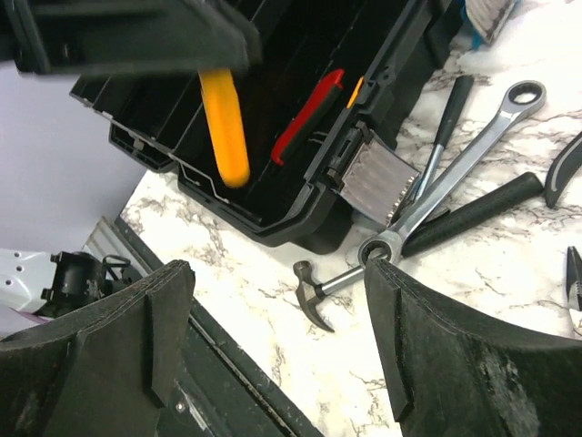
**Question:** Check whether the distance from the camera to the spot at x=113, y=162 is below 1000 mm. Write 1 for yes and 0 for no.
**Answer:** 1

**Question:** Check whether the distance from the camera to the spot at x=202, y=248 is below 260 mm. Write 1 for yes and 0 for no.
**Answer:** 0

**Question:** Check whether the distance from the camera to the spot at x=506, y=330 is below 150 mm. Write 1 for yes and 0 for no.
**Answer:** 1

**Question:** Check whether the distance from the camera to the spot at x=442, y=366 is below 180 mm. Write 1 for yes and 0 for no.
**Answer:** 1

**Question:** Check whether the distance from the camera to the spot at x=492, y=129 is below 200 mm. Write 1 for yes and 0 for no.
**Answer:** 0

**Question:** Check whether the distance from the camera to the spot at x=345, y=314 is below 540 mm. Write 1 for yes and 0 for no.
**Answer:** 1

